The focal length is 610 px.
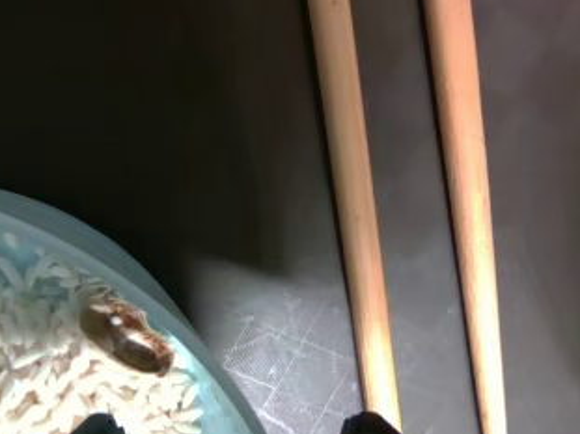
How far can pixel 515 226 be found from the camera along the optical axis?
128mm

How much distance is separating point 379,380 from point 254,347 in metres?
0.027

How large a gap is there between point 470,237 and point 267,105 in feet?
0.159

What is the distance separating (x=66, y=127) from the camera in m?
0.107

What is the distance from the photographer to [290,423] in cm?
13.1

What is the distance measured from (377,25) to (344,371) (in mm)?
70

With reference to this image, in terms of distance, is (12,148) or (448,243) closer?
(12,148)

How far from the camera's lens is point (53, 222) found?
3.94 inches

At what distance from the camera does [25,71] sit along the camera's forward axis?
0.338 ft

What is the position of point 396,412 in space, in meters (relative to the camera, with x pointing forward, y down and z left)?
(0.132, 0.042, -0.023)

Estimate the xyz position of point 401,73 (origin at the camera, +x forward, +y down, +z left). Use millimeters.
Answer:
(115, -26, -20)

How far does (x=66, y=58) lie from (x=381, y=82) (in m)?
0.057

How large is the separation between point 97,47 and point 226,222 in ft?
0.130

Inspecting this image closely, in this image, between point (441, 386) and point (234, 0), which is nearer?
point (234, 0)

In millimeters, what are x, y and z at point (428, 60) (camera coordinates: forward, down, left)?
(116, -29, -25)

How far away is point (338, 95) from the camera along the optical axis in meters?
0.113

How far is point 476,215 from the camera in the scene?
0.124 meters

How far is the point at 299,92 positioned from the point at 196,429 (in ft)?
0.228

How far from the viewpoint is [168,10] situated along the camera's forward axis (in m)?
0.105

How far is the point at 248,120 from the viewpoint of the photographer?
0.113 meters
